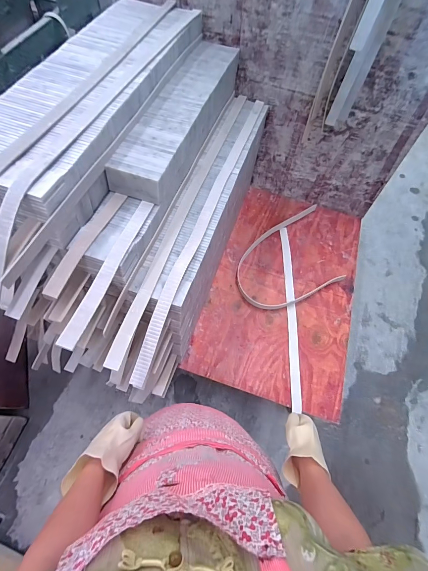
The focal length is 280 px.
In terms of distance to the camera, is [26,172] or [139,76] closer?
[26,172]

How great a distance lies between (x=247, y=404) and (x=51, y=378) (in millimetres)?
861

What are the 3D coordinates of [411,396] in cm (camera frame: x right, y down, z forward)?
(89.8, 50.6, 128.3)

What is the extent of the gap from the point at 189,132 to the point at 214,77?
0.291 metres

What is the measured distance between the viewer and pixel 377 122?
1.096 meters

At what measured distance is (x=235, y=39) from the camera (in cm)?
105.0

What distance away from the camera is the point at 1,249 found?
59.0 cm

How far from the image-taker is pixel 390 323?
1418mm

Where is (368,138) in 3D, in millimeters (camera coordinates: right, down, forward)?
(631, -597, 1147)

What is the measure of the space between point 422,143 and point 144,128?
6.937 ft

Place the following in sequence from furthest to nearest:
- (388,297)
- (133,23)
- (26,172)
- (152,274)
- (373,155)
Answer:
(388,297) → (373,155) → (133,23) → (152,274) → (26,172)

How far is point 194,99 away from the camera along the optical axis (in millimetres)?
893

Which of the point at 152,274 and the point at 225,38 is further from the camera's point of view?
the point at 225,38

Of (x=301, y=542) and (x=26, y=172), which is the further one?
(x=26, y=172)

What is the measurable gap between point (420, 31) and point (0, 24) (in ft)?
7.670

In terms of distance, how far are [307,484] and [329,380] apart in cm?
65.9

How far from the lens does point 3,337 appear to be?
1.103 metres

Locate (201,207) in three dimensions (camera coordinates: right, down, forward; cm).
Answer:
(-3.8, -24.6, 89.6)

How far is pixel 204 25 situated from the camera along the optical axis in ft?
3.428

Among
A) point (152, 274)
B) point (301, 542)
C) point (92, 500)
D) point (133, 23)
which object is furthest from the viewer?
point (133, 23)

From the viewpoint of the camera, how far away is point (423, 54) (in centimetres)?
91.3

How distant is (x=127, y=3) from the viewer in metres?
0.994

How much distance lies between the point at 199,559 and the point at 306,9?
1.361 meters
